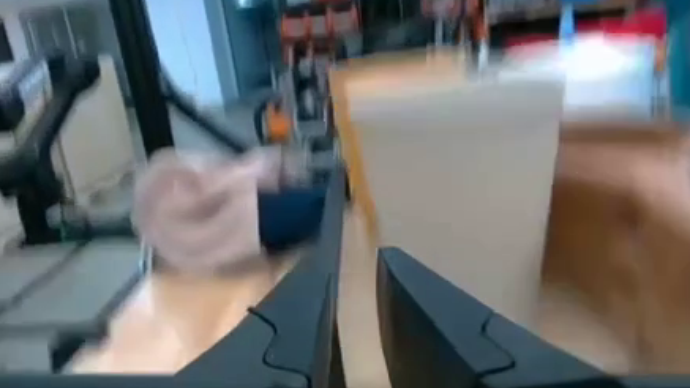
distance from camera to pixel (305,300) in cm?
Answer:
about 7.8 centimeters
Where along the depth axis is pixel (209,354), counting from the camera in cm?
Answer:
about 6.2 centimeters
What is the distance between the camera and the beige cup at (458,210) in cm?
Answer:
about 18.5 centimeters
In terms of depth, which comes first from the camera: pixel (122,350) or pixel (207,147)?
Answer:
pixel (122,350)
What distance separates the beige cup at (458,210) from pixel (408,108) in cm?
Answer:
about 4.1 centimeters
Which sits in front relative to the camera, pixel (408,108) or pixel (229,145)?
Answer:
pixel (408,108)
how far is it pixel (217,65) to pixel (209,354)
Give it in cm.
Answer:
about 534.1 centimeters
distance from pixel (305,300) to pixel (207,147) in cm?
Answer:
about 70.0 centimeters
